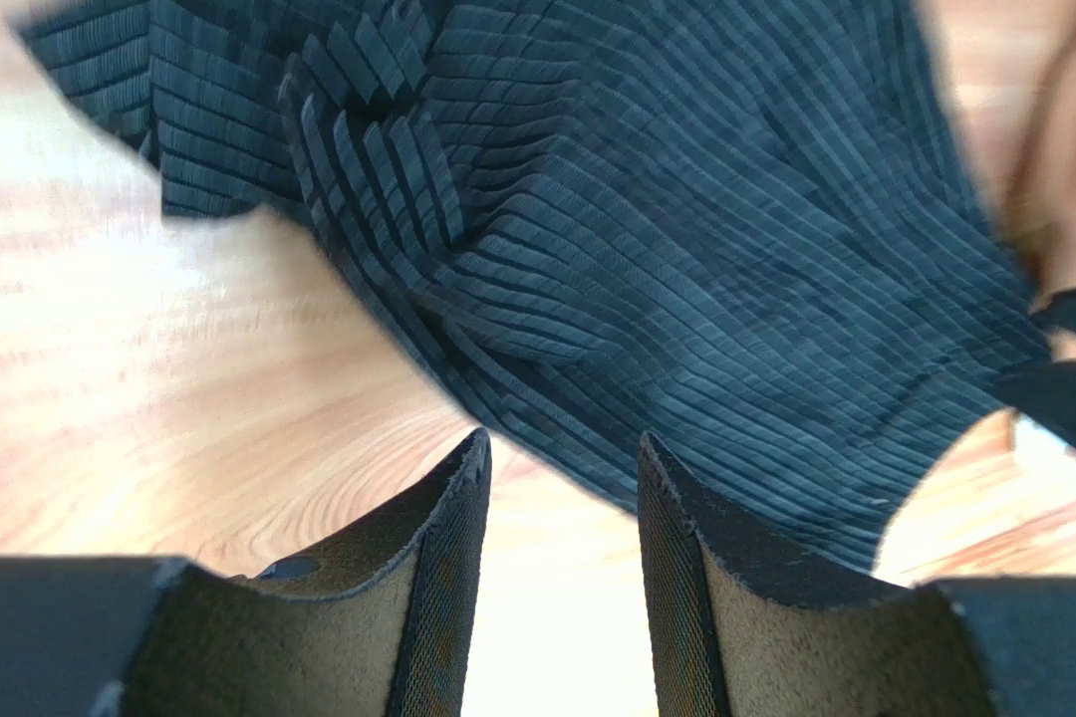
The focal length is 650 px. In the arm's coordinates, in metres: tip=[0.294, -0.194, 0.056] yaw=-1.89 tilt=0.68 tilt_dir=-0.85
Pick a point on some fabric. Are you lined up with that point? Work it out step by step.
Fabric: at (630, 195)
Going straight down, the gripper lands at: (523, 405)
Error right in the picture ~ 0.025 m
Error up in the picture ~ 0.056 m
Picture right, in the arm's axes = (cos(yaw), sin(yaw)) = (cos(-1.89), sin(-1.89)) = (-0.314, -0.949)
Picture up, in the arm's axes = (-sin(yaw), cos(yaw)) = (0.949, -0.314)
Move = error right * picture right + error up * picture up = 0.025 * (-0.314, -0.949) + 0.056 * (0.949, -0.314) = (0.045, -0.041) m
Goal = tip + move = (0.294, -0.194) + (0.045, -0.041) = (0.339, -0.235) m
Distance to move = sqrt(0.045**2 + (-0.041)**2) = 0.061 m
Lined up (within 0.02 m)? 0.061 >= 0.02, so no
